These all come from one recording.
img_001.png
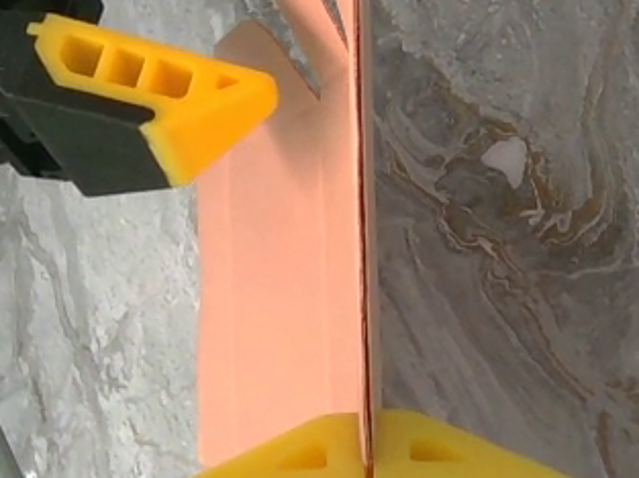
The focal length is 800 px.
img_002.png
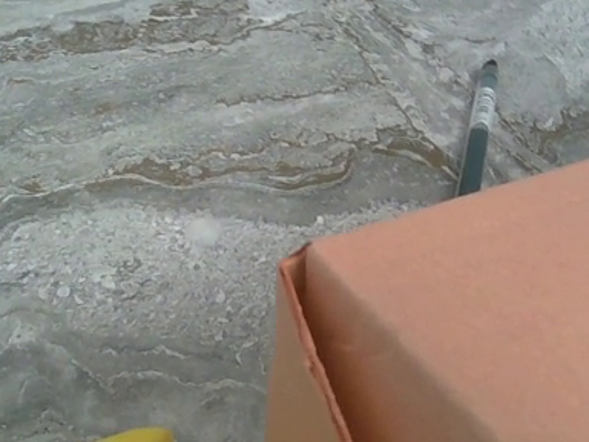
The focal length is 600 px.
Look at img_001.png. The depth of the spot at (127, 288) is 438 mm.
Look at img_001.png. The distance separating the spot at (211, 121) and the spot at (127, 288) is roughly 246 mm.
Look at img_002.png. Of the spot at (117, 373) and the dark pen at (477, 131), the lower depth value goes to the spot at (117, 373).
